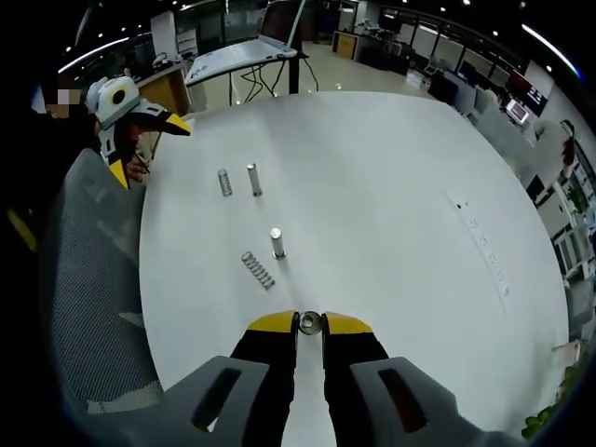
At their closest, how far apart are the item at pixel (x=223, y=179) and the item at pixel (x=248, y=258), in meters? Approximately 0.10 metres.
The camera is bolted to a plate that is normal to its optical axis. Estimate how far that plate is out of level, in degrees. Approximately 30 degrees.
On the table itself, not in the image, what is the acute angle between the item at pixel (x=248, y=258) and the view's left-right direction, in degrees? Approximately 48 degrees.
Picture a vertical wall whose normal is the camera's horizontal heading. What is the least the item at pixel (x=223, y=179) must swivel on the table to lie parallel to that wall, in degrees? Approximately 66 degrees.
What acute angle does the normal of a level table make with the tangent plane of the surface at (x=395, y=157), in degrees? Approximately 90 degrees.
